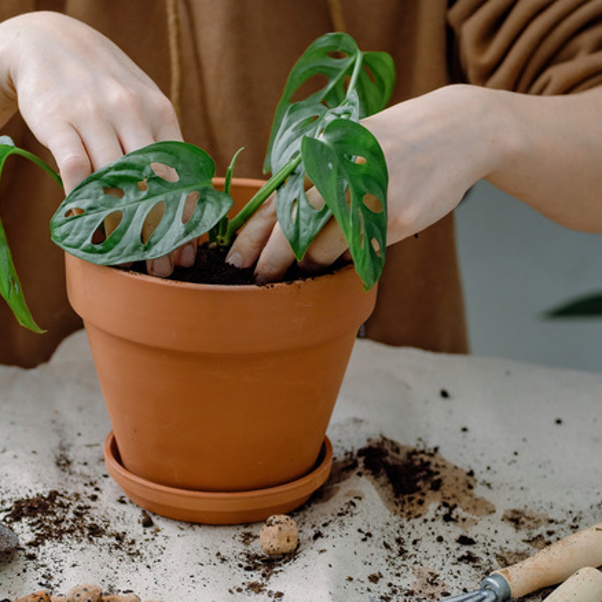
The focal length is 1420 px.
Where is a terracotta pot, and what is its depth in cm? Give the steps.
Position in the image: (217, 375)
Endpoints: (94, 362), (338, 389)
Span in the image = √((338 - 94)² + (389 - 362)²) = 245 px
Real span ≈ 13.0 cm
Distance = focal length × real span / span in the image = 1420 × 13.0 / 245 = 75.3 cm
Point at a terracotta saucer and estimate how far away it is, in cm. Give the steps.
Position in the image: (217, 500)
Endpoints: (121, 487), (316, 489)
Span in the image = √((316 - 121)² + (489 - 487)²) = 195 px
Real span ≈ 10.8 cm
Distance = focal length × real span / span in the image = 1420 × 10.8 / 195 = 78.6 cm
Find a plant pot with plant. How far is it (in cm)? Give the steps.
Position in the image: (221, 342)
Endpoints: (155, 511), (320, 37)
Span in the image = √((320 - 155)² + (511 - 37)²) = 502 px
Real span ≈ 26.2 cm
Distance = focal length × real span / span in the image = 1420 × 26.2 / 502 = 74.1 cm
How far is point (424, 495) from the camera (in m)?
0.818
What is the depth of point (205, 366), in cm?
73.6
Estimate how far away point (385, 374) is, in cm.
96.3
